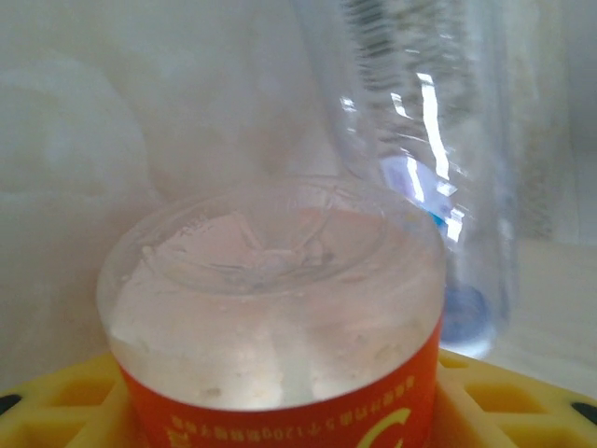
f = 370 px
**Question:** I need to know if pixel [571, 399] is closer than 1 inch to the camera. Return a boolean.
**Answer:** False

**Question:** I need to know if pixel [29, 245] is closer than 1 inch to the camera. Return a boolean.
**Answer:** False

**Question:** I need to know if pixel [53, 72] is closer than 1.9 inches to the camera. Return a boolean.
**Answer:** False

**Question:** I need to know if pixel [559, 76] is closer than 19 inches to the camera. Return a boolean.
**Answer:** True

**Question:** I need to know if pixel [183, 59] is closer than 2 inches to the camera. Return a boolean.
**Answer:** False

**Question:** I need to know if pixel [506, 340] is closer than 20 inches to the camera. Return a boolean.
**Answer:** True

